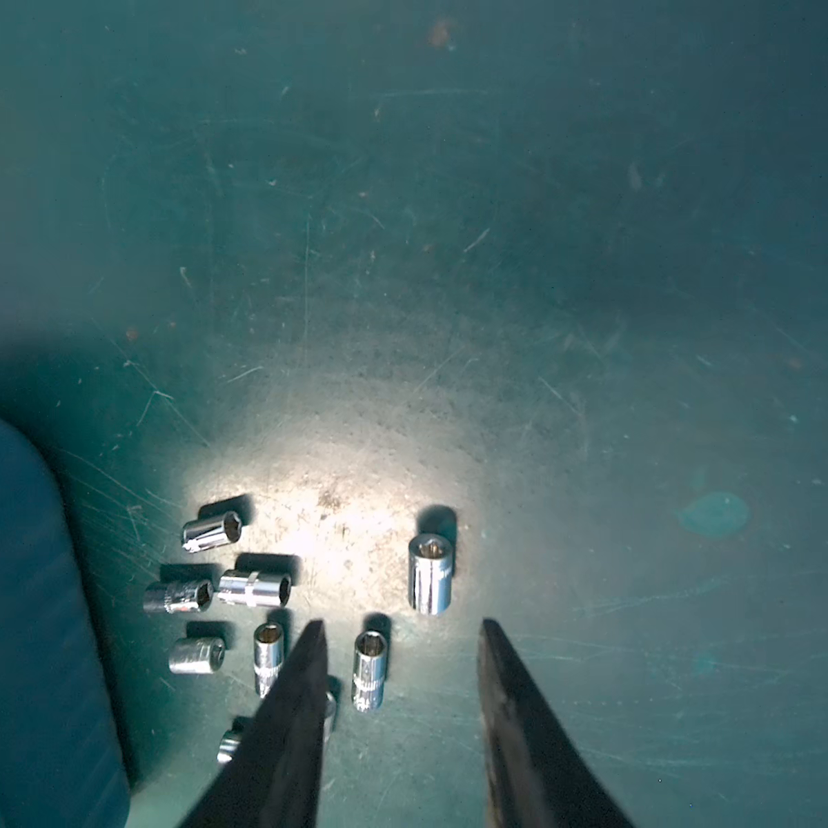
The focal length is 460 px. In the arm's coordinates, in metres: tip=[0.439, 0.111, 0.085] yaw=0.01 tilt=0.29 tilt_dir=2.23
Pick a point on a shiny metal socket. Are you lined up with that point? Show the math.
Shiny metal socket: at (430, 547)
Where the gripper would land: (429, 500)
Error right in the picture ≈ 0.001 m
Error up in the picture ≈ -0.015 m
Picture right, in the arm's axes = (cos(yaw), sin(yaw)) = (cos(0.01), sin(0.01)) = (1.000, 0.010)
Picture up, in the arm's axes = (-sin(yaw), cos(yaw)) = (-0.010, 1.000)
Move = error right * picture right + error up * picture up = 0.001 * (1.000, 0.010) + (-0.015) * (-0.010, 1.000) = (0.001, -0.015) m
Target = tip + move = (0.439, 0.111) + (0.001, -0.015) = (0.440, 0.096) m
Distance to move = sqrt(0.001^2 + (-0.015)^2) = 0.015 m
Lined up (within 0.02 m)? 0.015 < 0.02, so yes
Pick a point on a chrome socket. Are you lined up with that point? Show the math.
Chrome socket: at (241, 588)
Where the gripper would land: (429, 500)
Error right in the picture ≈ -0.071 m
Error up in the picture ≈ -0.037 m
Picture right, in the arm's axes = (cos(yaw), sin(yaw)) = (cos(0.01), sin(0.01)) = (1.000, 0.010)
Picture up, in the arm's axes = (-sin(yaw), cos(yaw)) = (-0.010, 1.000)
Move = error right * picture right + error up * picture up = -0.071 * (1.000, 0.010) + (-0.037) * (-0.010, 1.000) = (-0.071, -0.038) m
Target = tip + move = (0.439, 0.111) + (-0.071, -0.038) = (0.368, 0.073) m
Distance to move = sqrt((-0.071)^2 + (-0.038)^2) = 0.081 m
Lined up (within 0.02 m)? 0.081 >= 0.02, so no
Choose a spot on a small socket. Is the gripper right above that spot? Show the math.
Small socket: at (370, 645)
Where the gripper would land: (429, 500)
Error right in the picture ≈ -0.022 m
Error up in the picture ≈ -0.061 m
Picture right, in the arm's axes = (cos(yaw), sin(yaw)) = (cos(0.01), sin(0.01)) = (1.000, 0.010)
Picture up, in the arm's axes = (-sin(yaw), cos(yaw)) = (-0.010, 1.000)
Move = error right * picture right + error up * picture up = -0.022 * (1.000, 0.010) + (-0.061) * (-0.010, 1.000) = (-0.021, -0.061) m
Target = tip + move = (0.439, 0.111) + (-0.021, -0.061) = (0.418, 0.050) m
Distance to move = sqrt((-0.021)^2 + (-0.061)^2) = 0.065 m
Lined up (within 0.02 m)? 0.065 >= 0.02, so no
